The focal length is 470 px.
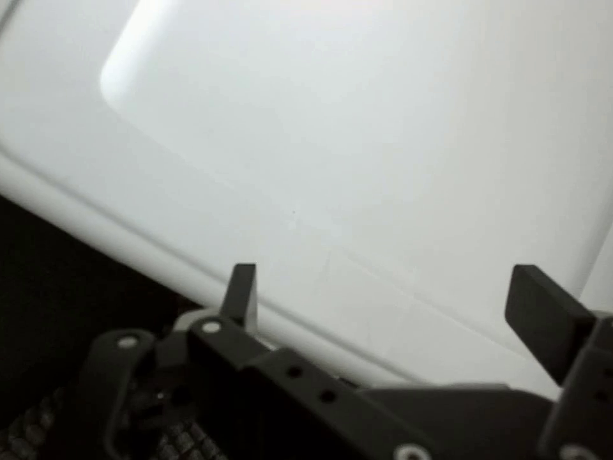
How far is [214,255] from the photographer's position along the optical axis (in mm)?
222

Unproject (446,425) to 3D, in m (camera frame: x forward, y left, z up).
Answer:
(0.087, -0.026, -0.036)

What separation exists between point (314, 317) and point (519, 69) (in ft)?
0.652

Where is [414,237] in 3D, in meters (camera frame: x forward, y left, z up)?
(0.266, -0.061, -0.005)

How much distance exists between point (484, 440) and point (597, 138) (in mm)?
301

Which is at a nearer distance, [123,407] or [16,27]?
[123,407]

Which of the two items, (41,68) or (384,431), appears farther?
(41,68)

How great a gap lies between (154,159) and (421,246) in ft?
0.497

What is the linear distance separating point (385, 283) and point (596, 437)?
0.185m

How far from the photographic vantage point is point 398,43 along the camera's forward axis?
26.1 centimetres

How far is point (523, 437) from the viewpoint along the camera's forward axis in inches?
3.31

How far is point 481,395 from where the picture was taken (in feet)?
0.313

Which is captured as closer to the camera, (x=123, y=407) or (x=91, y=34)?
(x=123, y=407)

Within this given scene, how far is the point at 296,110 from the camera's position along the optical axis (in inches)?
9.38

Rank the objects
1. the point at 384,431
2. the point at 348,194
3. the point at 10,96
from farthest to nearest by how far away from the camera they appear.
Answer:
the point at 348,194, the point at 10,96, the point at 384,431

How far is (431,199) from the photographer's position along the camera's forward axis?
271mm

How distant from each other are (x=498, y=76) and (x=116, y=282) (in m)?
0.295

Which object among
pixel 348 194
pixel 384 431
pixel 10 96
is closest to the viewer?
pixel 384 431

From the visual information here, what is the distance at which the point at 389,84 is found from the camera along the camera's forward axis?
0.259 meters

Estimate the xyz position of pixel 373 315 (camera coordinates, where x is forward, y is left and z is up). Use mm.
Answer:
(254, -36, -47)

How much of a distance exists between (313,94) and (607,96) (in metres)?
0.214

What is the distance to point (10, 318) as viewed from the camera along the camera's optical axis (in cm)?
32.1

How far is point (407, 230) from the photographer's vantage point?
0.867 feet
